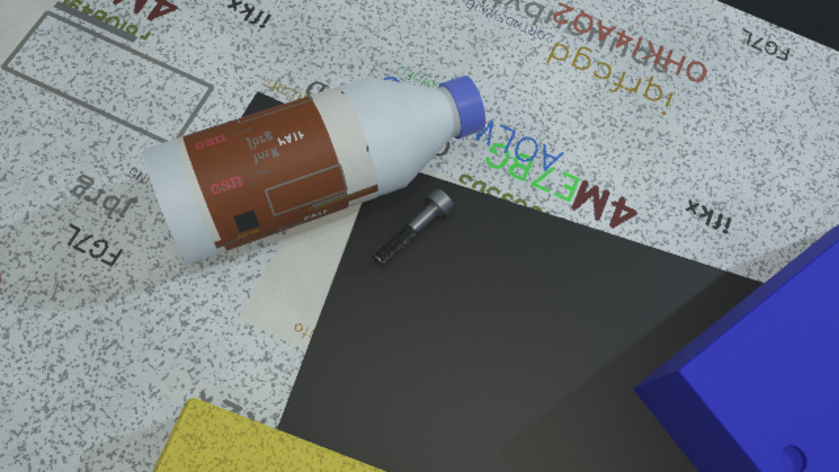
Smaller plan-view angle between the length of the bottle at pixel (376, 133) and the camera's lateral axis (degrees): 23°
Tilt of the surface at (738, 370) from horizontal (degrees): 0°
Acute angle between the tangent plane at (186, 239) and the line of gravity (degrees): 30°
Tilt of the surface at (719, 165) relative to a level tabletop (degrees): 0°
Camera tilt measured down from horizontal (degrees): 69°
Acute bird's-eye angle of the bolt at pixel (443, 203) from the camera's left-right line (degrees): 45°
